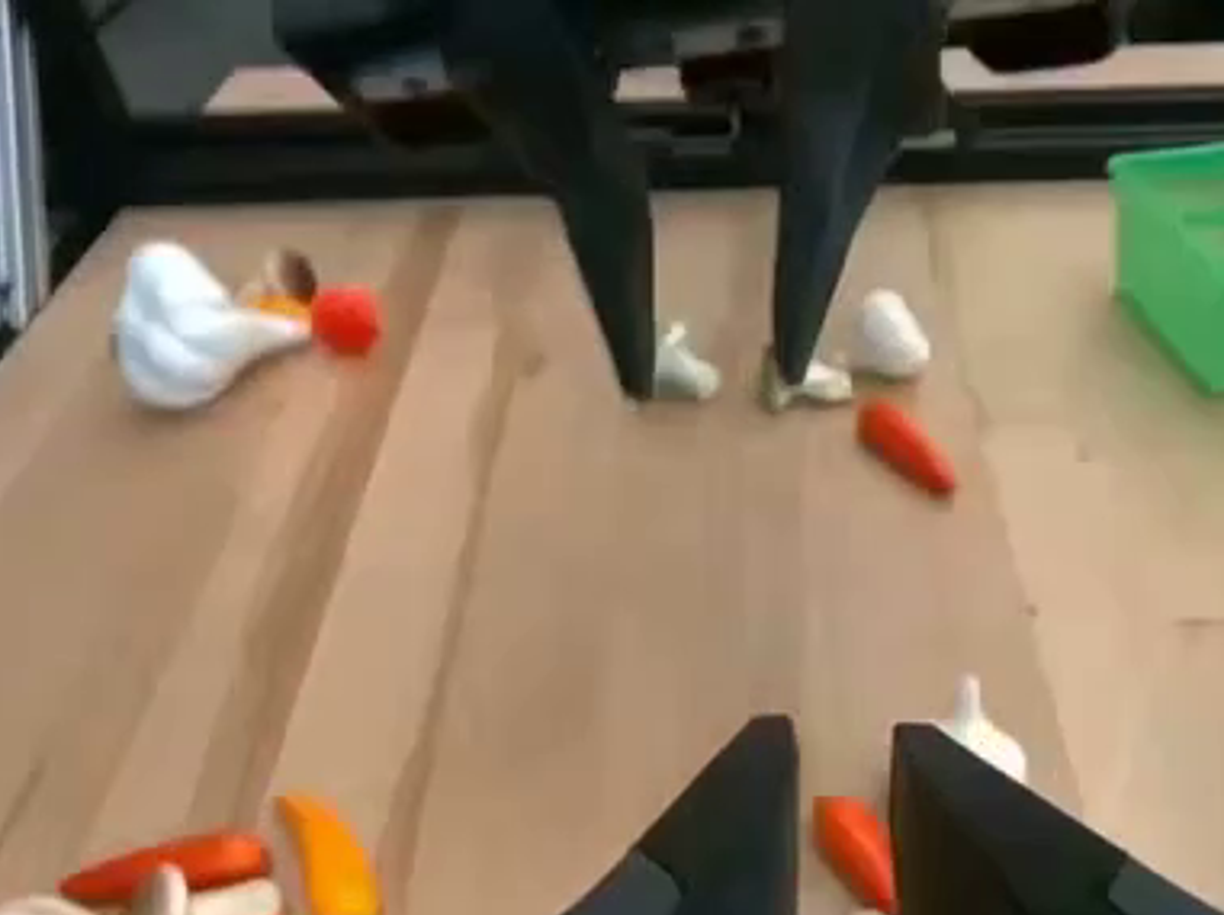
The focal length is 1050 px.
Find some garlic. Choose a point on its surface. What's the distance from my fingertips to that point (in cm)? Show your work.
Where the fingertips would meet: at (850, 759), depth ≈ 10.9 cm
Garlic: at (194, 338), depth ≈ 40.1 cm
Forward = object depth − fingertip depth = 40.1 − 10.9 = 29.2 cm
Right of the fingertips ≈ -22.5 cm
Down from the fingertips ≈ -11.3 cm
Distance = √(forward² + right² + down²) = √(29.2² + (-22.5)² + (-11.3)²) = 38.6 cm
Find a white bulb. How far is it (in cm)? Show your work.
Pixel: (894, 351)
Opposite edges: (891, 293), (891, 377)
Size in the image = 377 − 293 = 84 px
Physical size ≈ 3.3 cm
Distance from the camera = focal length × physical size ÷ size in the image = 1050 × 3.3 ÷ 84 = 41.2 cm
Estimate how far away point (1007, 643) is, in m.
0.34
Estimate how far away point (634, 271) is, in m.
0.23
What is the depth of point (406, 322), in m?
0.47
